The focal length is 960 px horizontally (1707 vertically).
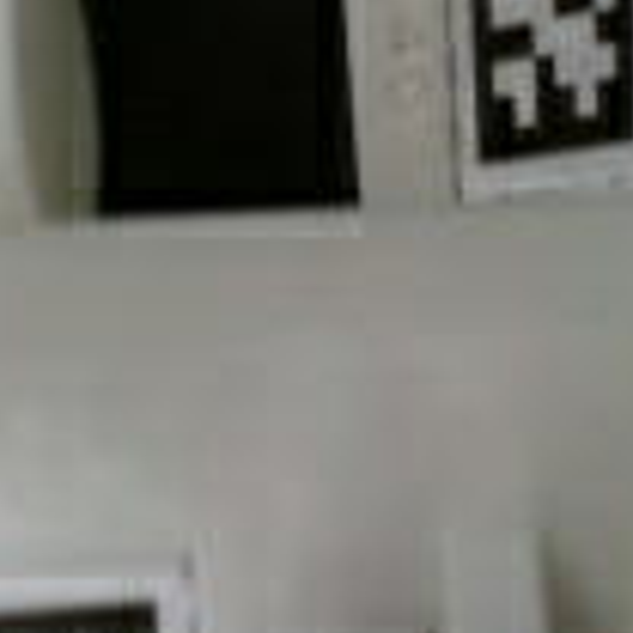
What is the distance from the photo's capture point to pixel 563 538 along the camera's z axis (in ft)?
0.242

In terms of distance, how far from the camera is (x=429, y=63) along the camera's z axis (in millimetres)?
114

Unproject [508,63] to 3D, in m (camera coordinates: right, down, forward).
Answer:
(0.023, -0.017, 0.113)

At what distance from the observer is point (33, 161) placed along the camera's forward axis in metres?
0.096

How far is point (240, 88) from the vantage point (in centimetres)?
13.1

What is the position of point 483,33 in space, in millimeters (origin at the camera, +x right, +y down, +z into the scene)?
(20, -19, 113)

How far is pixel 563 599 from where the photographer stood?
75 mm

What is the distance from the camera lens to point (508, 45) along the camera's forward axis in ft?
0.370

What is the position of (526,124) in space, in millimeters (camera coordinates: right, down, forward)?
(26, -13, 115)

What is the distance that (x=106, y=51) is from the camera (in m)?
0.132

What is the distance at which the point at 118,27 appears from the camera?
0.431ft

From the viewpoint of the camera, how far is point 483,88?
4.51 inches
